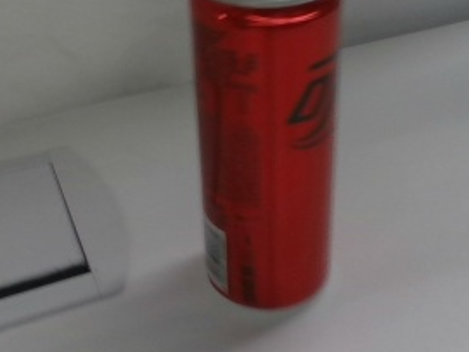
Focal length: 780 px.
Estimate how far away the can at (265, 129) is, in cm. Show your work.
Real size ≈ 5.3 cm
Endpoints: (199, 129), (334, 129)
Apparent size = 334 − 199 = 135 px
Depth = focal length × real size ÷ apparent size = 780 × 5.3 ÷ 135 = 30.6 cm
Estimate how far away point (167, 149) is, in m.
0.45
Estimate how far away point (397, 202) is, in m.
0.41
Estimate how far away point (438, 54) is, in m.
0.54
